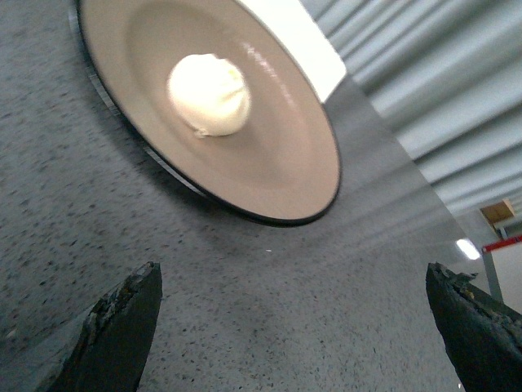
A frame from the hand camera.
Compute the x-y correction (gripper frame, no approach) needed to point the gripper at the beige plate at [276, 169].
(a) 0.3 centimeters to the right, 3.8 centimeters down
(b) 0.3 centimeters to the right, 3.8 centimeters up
(a) 0.3 centimeters to the right, 3.8 centimeters down
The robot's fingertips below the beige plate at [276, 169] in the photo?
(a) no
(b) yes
(b) yes
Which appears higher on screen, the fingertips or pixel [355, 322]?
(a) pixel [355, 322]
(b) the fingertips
(b) the fingertips
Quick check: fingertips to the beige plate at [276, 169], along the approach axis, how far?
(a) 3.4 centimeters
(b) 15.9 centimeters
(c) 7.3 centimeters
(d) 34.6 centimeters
(b) 15.9 centimeters
